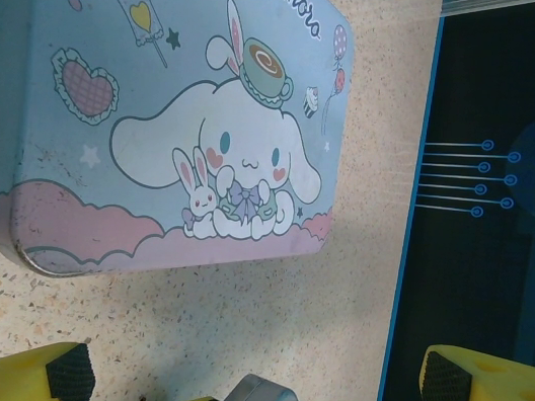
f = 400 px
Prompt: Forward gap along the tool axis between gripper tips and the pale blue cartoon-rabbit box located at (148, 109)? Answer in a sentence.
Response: For the fingertips to be even with the pale blue cartoon-rabbit box located at (148, 109), the arm must advance 0.052 metres.

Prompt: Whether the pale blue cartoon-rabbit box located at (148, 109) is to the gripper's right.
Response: no

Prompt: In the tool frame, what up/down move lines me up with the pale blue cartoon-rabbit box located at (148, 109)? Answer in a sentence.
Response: In the end effector's frame, the vertical correction needed to align with the pale blue cartoon-rabbit box located at (148, 109) is 0.048 metres up.

